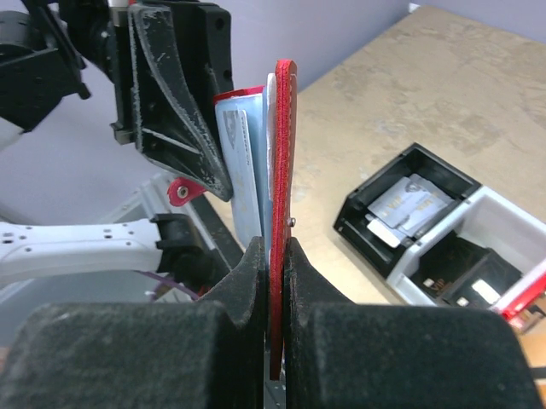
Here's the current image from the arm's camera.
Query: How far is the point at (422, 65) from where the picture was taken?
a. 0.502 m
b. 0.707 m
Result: b
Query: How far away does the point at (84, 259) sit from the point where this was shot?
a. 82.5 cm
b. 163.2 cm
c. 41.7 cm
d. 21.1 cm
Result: c
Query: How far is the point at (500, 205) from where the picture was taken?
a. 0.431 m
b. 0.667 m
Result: a
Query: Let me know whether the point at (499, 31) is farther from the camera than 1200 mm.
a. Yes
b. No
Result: b
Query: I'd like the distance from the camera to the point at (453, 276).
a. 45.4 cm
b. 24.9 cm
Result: a
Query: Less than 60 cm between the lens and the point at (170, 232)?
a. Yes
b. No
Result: a
